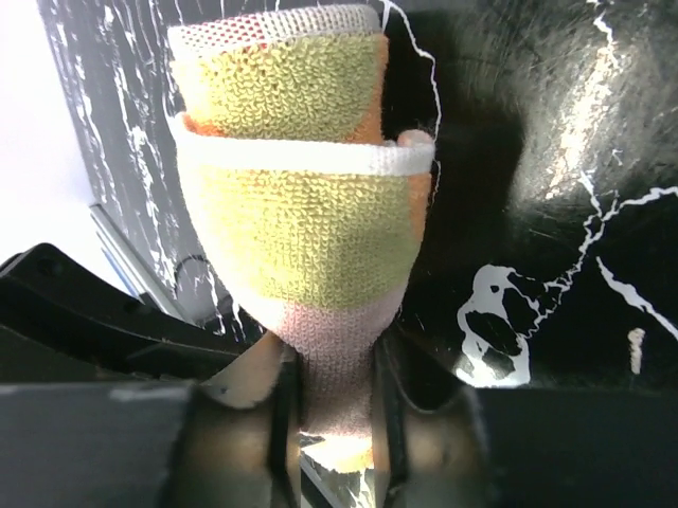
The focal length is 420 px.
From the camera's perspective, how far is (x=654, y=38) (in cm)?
7.1

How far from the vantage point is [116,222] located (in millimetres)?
478

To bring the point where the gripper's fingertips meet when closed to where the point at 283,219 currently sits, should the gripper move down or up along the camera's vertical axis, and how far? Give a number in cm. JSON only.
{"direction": "up", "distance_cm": 2.8}

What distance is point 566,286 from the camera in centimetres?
9.7

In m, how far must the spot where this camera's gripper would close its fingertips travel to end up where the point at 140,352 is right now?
0.08

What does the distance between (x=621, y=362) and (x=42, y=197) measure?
2.135ft

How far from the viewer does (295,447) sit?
11.1 centimetres

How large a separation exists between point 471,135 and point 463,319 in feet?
0.18

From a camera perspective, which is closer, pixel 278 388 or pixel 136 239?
pixel 278 388

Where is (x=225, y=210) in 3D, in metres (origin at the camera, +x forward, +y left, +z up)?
(0.090, 0.026, 0.010)

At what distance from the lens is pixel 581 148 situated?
8.5 centimetres

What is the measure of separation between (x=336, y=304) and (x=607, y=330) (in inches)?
2.44

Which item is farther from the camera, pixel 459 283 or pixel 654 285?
pixel 459 283

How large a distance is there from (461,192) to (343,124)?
0.04 metres

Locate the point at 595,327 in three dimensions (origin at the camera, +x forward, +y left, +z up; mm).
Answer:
(95, -59, -16)

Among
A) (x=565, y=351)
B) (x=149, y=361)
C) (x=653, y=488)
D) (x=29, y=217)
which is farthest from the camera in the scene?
(x=29, y=217)

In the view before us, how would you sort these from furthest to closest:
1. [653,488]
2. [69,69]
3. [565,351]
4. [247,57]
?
[69,69]
[565,351]
[247,57]
[653,488]

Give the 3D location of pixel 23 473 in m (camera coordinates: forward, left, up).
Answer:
(0.030, 0.023, -0.016)

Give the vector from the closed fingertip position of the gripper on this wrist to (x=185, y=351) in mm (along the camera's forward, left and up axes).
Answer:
(5, 57, -15)

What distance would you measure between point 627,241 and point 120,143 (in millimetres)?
381

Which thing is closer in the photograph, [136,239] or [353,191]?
[353,191]

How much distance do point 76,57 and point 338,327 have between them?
0.41m

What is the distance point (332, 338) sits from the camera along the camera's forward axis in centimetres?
10.3

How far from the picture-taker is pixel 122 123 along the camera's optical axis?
12.92 inches

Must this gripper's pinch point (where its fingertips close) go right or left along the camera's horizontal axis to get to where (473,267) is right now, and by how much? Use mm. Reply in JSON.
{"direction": "right", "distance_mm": 38}

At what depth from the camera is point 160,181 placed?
0.30 metres

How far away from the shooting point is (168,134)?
259mm
